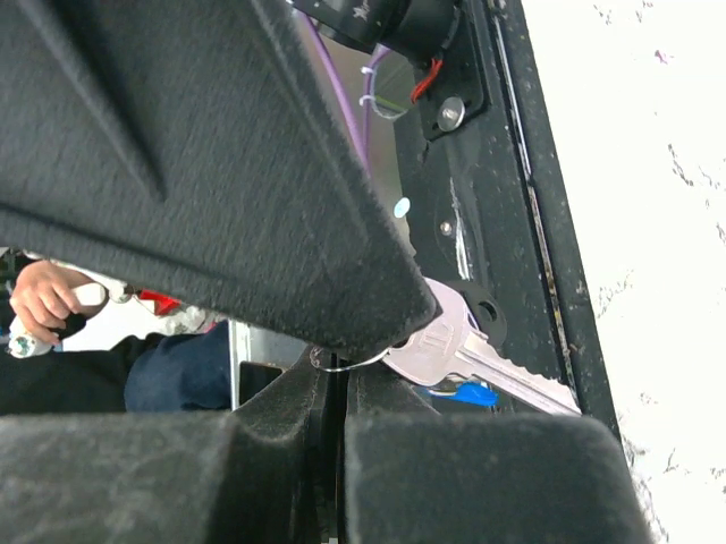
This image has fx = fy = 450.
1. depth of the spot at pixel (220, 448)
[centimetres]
Along the camera's viewing axis, the spot at pixel (220, 448) is 3.4 cm out.
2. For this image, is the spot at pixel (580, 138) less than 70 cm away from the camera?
yes
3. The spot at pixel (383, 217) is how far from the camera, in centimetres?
Along the camera's viewing axis, the spot at pixel (383, 217) is 5.3 cm out.
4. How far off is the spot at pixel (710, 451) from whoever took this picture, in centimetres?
The spot at pixel (710, 451) sits 23.8 cm from the camera.
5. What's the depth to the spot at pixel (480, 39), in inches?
The spot at pixel (480, 39) appears at a camera distance of 14.8 in.
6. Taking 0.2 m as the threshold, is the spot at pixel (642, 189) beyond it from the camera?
yes
